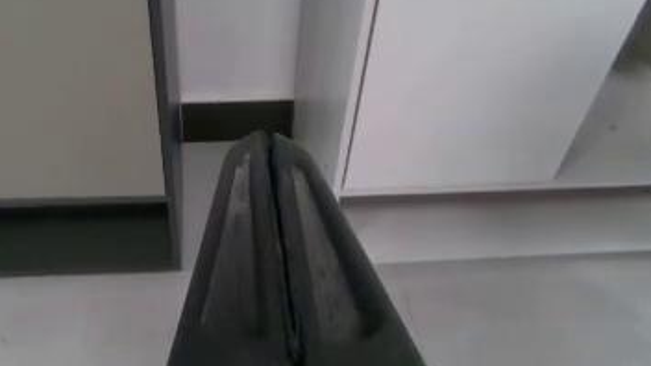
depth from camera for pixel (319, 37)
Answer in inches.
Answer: The depth is 25.9 inches.
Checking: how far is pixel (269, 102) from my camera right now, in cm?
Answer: 84.8 centimetres, roughly.
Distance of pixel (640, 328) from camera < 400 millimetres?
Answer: no
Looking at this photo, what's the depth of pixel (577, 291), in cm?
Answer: It's about 75.5 centimetres away.
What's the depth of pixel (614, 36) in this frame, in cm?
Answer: Roughly 56.5 centimetres from the viewpoint.
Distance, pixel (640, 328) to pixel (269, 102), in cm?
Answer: 51.4 centimetres
